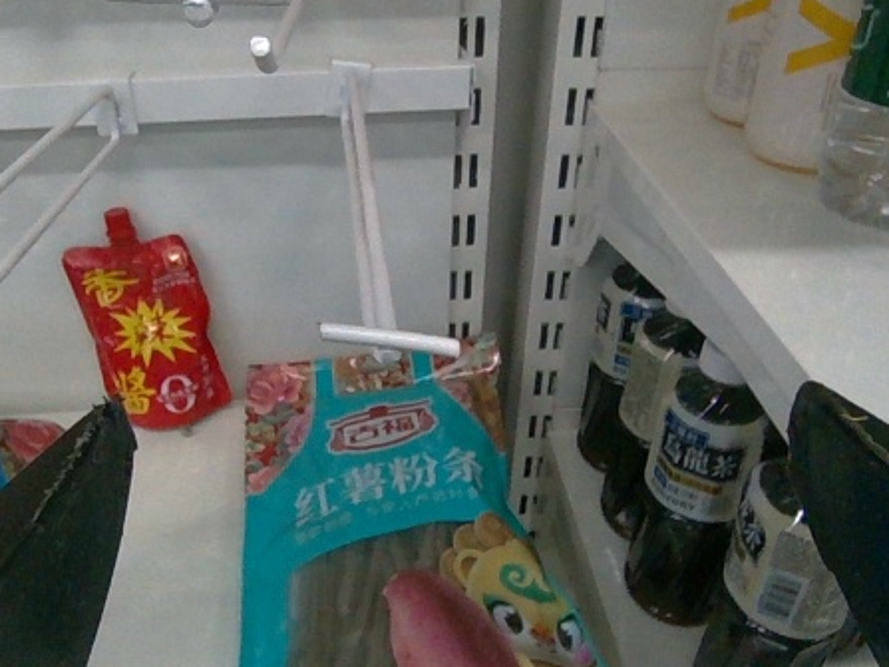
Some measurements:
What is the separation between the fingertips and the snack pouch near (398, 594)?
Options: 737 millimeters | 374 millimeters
374 millimeters
